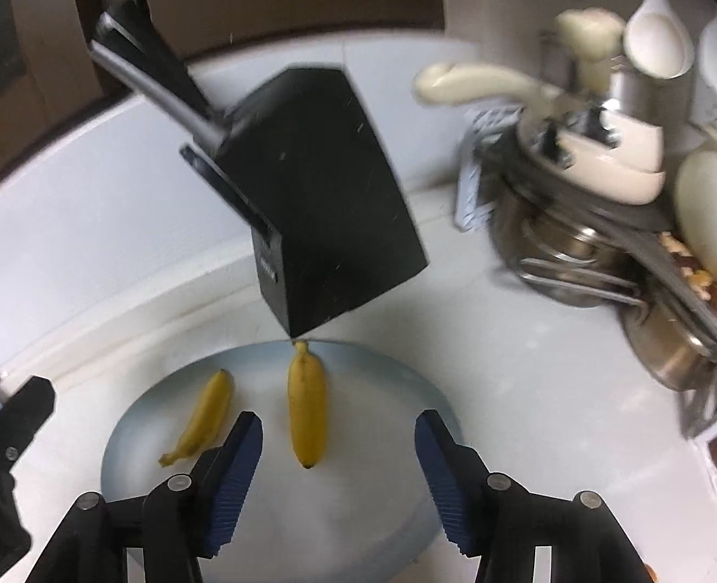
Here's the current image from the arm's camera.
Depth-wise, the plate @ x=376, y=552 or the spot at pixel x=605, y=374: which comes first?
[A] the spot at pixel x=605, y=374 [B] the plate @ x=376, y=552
B

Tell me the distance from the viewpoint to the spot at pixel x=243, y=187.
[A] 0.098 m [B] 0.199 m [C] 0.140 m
B

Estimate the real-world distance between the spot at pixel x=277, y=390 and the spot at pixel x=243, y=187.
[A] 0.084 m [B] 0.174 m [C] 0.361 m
B

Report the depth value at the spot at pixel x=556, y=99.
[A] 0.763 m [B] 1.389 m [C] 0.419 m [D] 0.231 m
D

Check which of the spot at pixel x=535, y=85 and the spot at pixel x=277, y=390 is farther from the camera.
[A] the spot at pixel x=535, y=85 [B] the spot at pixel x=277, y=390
B

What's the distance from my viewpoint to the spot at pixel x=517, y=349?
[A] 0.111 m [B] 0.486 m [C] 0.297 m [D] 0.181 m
C

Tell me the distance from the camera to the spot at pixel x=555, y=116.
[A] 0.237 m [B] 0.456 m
A

